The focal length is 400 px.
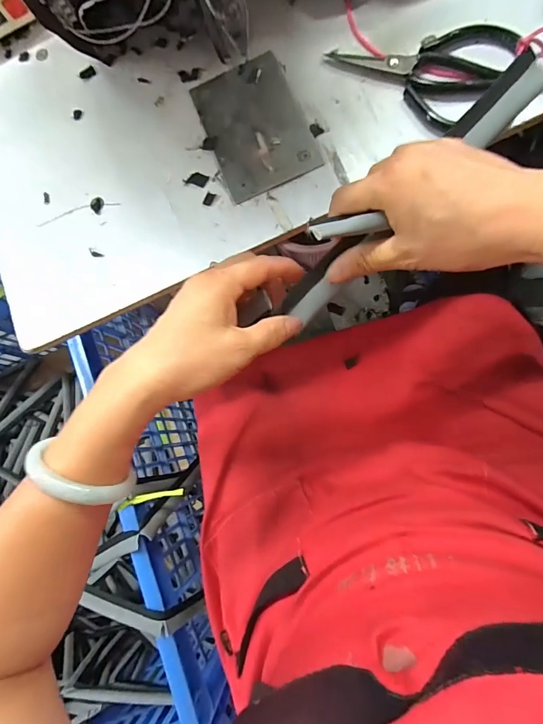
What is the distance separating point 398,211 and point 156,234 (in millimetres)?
250

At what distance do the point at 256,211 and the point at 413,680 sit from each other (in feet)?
1.25

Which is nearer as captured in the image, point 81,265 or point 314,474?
point 81,265

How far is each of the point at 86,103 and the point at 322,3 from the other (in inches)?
10.50

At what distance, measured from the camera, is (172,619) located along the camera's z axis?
0.54 m

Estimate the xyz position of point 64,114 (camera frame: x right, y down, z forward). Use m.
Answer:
(-0.224, -0.267, 0.432)

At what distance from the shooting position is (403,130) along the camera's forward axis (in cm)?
37.1

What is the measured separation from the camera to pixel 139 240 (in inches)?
15.81

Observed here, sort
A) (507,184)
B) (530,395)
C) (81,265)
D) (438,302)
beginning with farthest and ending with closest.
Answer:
(438,302) > (530,395) > (81,265) > (507,184)

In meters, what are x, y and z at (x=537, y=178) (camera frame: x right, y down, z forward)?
(0.144, -0.099, 0.217)

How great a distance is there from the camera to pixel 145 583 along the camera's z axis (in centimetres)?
54.5

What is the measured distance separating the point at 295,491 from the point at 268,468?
4.4 cm

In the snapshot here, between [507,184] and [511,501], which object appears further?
[511,501]

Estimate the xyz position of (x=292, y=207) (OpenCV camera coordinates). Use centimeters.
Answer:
(2.0, -14.6, 37.9)

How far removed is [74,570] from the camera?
28.1 centimetres

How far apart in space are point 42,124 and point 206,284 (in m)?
0.34

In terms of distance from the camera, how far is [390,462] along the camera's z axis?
0.45 meters

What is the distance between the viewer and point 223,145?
400mm

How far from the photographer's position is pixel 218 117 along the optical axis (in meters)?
0.41

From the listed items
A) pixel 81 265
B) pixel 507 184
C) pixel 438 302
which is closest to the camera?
pixel 507 184

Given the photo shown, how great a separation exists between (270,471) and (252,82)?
1.393 feet

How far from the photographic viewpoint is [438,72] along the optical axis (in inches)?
14.56

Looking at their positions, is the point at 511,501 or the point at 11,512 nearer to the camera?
the point at 11,512
